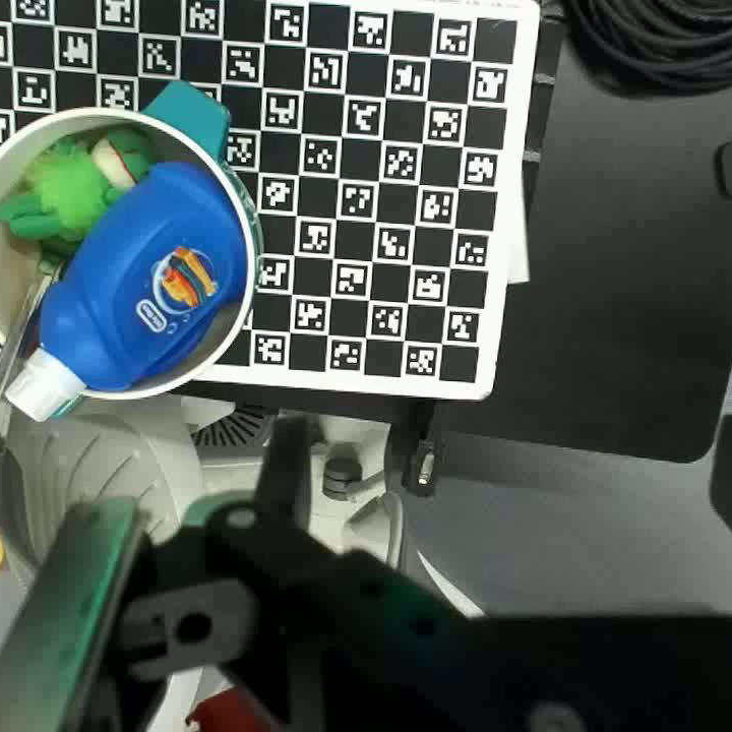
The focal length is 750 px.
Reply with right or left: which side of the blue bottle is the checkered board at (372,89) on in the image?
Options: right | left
right
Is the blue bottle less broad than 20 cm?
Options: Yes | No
Yes
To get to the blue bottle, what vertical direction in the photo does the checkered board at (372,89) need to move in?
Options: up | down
down
